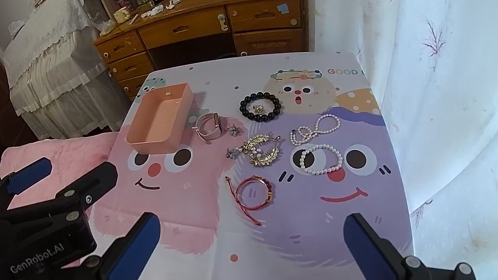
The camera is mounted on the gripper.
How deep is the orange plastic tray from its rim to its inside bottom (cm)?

4

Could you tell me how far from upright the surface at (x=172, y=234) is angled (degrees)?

90

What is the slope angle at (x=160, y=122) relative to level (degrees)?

1

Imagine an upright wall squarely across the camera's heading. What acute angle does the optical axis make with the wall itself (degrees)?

37

